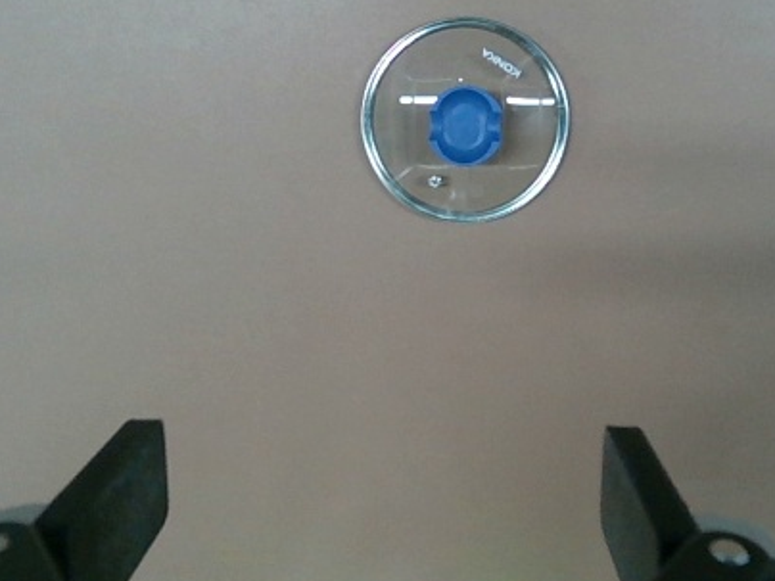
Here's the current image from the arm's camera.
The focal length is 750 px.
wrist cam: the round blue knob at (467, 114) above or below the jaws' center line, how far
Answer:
8.3 centimetres up
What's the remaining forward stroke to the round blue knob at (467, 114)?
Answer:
41.5 centimetres
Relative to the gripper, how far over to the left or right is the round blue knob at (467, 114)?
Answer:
3.7 centimetres right
